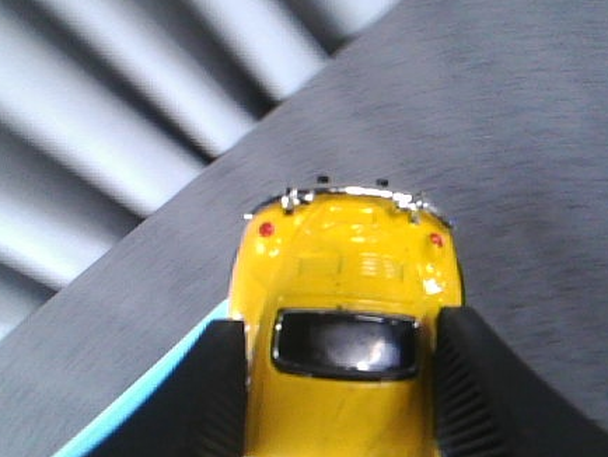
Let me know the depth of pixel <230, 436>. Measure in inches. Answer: 4 inches.
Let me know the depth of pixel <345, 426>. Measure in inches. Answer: 4 inches.
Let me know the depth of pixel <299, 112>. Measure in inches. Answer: 21 inches.
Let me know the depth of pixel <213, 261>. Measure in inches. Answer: 20 inches.
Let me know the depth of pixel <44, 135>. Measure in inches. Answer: 19 inches.
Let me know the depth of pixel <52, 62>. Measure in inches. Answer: 17 inches.
